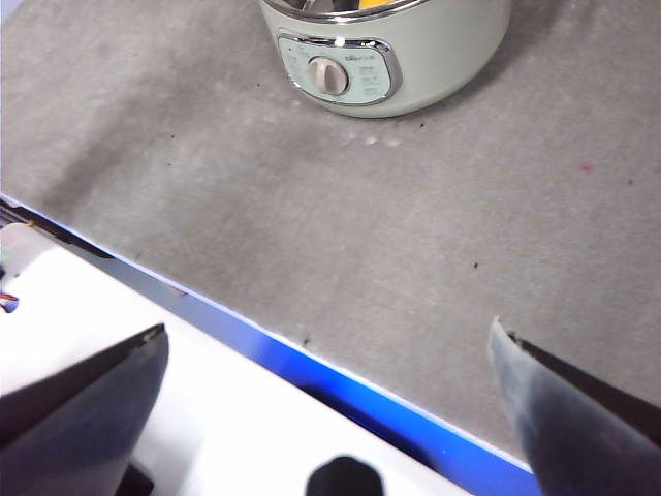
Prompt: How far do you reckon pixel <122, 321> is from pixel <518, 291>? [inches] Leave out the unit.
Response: 14.7

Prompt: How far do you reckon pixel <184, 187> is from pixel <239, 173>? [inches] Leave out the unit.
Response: 2.6

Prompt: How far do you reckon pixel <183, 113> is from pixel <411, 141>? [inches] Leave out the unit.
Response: 11.3

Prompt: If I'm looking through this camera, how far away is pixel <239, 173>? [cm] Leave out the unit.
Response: 51.1

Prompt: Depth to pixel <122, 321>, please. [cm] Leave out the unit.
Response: 46.3

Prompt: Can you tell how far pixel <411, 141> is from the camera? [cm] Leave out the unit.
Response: 47.3

